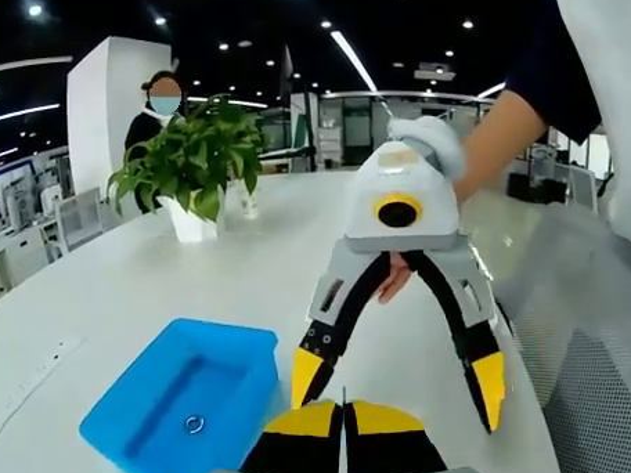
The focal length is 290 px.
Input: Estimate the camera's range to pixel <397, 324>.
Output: About 32cm.
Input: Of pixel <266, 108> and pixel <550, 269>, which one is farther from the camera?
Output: Pixel <266, 108>.
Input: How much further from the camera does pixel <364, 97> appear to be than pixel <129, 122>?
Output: About 270cm.
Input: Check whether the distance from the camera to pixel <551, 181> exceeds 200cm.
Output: Yes.
